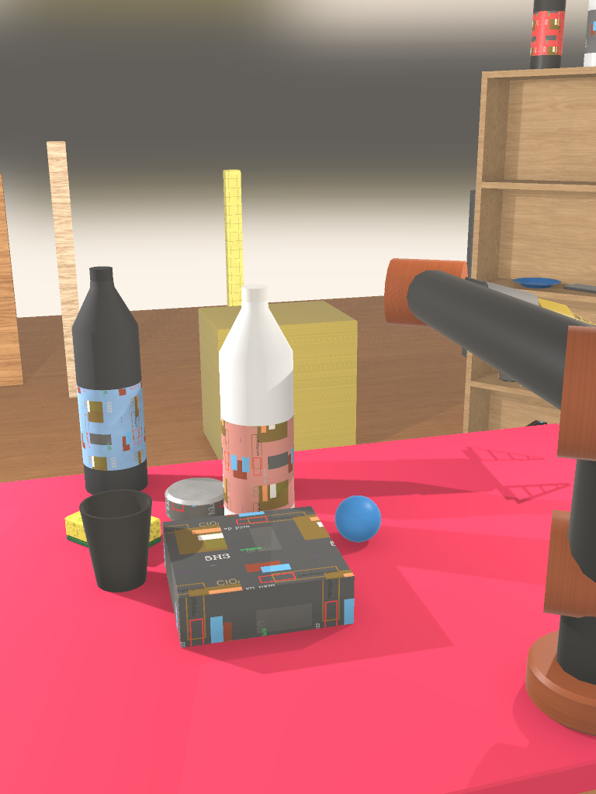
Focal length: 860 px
The distance separating the bottle at [257, 410] and the cup at [118, 537] is roughly 0.212 m.
Looking through the camera, the cup at [118, 537] is about 0.915 m away.
Looking through the camera, the surface at [203, 610] is about 0.835 m away.
The distance between the lens and the bottle at [257, 410] is 0.994 m.
The box at [254, 576] is at a depth of 0.863 m.
Between the surface at [351, 498] and the surface at [242, 727], the one that comes first in depth is the surface at [242, 727].
Along the camera's viewing axis, the surface at [451, 661] is 0.818 m out.
The range from the camera to the ball at [358, 519] is 1.025 m.
